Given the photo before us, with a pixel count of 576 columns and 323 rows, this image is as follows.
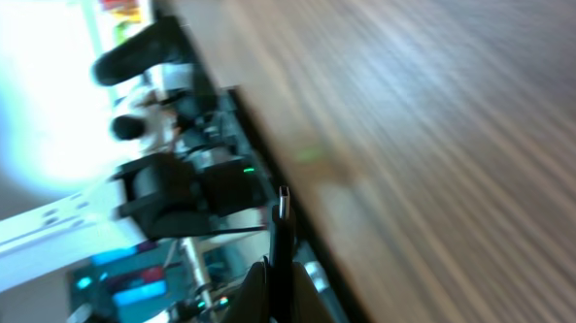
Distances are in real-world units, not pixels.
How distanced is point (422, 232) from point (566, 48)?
121 mm

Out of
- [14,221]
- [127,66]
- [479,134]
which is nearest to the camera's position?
[479,134]

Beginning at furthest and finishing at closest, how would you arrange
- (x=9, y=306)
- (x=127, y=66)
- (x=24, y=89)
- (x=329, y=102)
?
1. (x=9, y=306)
2. (x=24, y=89)
3. (x=127, y=66)
4. (x=329, y=102)

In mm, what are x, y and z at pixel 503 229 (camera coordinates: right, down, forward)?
(104, 33, 153)

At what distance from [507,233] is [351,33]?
0.15m

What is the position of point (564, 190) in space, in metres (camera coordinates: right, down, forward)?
(0.110, 0.012, 0.127)

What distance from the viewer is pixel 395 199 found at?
214mm

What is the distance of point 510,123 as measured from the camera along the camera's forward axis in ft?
0.46

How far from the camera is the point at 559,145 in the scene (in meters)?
0.12

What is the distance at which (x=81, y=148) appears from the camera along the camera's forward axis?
2744 millimetres

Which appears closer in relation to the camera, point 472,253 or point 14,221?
point 472,253

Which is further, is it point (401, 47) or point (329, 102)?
point (329, 102)

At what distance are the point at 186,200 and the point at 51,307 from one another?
15.020 feet

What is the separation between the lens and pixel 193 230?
0.33 meters

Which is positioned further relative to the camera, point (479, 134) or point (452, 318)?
point (452, 318)

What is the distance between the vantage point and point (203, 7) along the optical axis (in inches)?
19.35

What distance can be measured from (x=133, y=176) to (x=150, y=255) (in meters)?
2.05

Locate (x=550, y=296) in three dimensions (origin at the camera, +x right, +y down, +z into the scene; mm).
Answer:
(116, 60, 141)

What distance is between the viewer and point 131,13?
185.4 cm

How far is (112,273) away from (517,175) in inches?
92.83

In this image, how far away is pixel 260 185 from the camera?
35.8 centimetres

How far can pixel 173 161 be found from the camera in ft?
1.09

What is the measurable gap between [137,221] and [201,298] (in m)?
1.13
